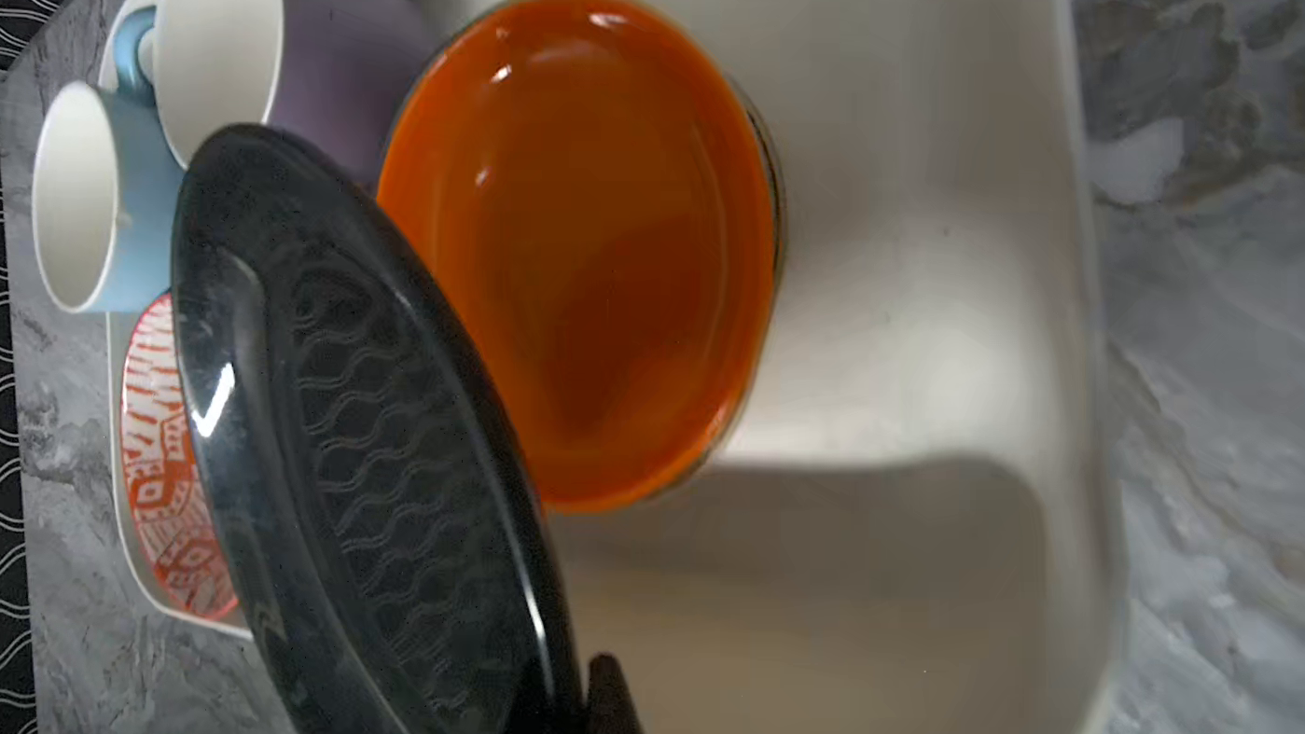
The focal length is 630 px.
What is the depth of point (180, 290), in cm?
15.2
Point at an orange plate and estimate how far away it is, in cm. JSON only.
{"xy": [573, 191], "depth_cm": 20.6}
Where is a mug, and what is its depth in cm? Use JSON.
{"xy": [137, 175], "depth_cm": 22.6}
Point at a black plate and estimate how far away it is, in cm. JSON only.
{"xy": [305, 389], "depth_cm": 14.1}
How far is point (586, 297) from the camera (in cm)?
21.0
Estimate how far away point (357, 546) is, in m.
0.140
